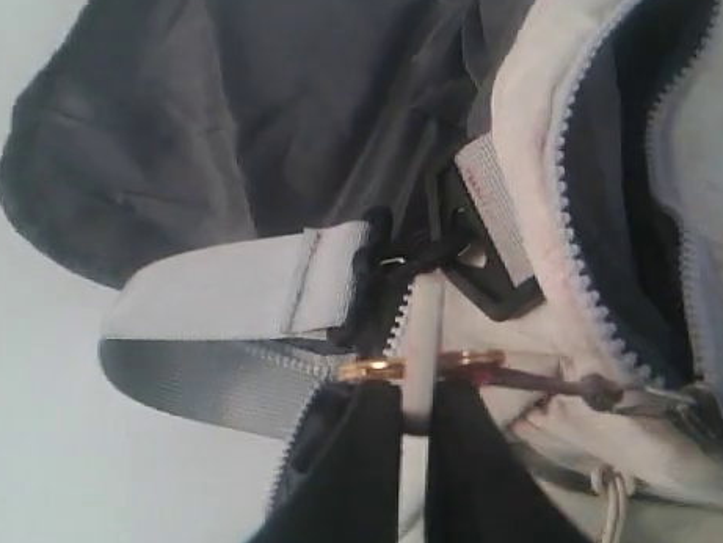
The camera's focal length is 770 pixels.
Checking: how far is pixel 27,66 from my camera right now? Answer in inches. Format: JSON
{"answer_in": 16}
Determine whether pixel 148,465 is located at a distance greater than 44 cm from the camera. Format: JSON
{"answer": false}
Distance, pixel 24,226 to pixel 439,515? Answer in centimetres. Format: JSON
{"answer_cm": 32}
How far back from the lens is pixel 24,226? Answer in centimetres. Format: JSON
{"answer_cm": 36}
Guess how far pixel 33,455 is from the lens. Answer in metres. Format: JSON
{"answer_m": 0.35}
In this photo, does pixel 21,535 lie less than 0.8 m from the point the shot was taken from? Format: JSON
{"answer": true}
